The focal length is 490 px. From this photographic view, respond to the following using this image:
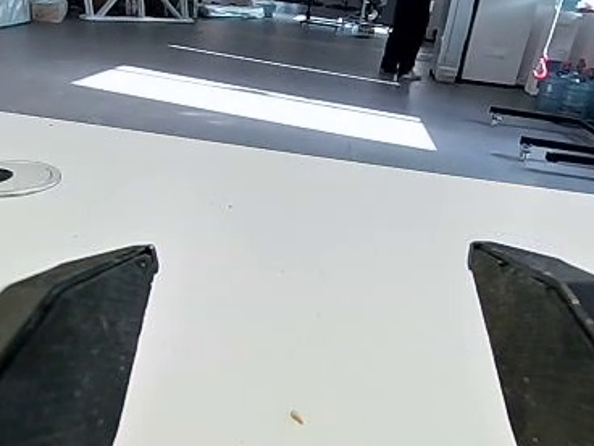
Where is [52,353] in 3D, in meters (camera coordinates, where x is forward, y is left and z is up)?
(0.066, 0.033, -0.017)

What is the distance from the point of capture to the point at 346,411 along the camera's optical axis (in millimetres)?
176

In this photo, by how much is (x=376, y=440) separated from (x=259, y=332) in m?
0.067

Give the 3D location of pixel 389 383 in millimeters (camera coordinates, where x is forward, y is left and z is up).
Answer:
(189, -36, -63)

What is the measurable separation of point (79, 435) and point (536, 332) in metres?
0.069

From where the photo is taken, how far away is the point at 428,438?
0.553 feet

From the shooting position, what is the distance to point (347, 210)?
0.325m

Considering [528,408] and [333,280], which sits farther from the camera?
[333,280]

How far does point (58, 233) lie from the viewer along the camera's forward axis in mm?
263

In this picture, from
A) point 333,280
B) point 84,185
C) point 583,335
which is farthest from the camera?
point 84,185

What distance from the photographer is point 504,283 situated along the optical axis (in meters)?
0.086

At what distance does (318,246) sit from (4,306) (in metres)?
0.220

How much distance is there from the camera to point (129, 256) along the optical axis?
0.093m

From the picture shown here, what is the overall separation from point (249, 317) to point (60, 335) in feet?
0.495

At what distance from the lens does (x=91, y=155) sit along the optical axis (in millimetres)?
361

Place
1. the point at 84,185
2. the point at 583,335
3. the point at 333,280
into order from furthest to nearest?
the point at 84,185, the point at 333,280, the point at 583,335

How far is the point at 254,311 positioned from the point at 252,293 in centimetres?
1.3

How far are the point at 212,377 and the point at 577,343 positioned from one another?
145 millimetres

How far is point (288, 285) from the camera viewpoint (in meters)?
0.242

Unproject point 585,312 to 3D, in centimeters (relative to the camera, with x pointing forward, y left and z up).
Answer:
(6.4, -3.8, -1.2)

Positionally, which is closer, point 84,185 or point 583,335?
point 583,335

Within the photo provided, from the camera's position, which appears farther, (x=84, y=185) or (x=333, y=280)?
(x=84, y=185)

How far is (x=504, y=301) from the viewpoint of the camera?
0.282ft
